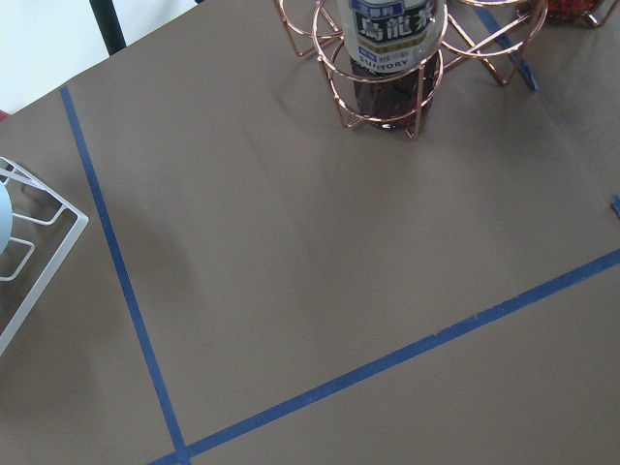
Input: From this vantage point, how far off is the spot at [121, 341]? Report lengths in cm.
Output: 40.9
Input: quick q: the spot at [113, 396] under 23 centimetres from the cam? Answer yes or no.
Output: no
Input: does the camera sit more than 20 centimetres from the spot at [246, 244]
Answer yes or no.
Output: yes
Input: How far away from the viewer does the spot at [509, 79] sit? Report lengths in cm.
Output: 37.2
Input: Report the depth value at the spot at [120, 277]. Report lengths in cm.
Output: 42.2
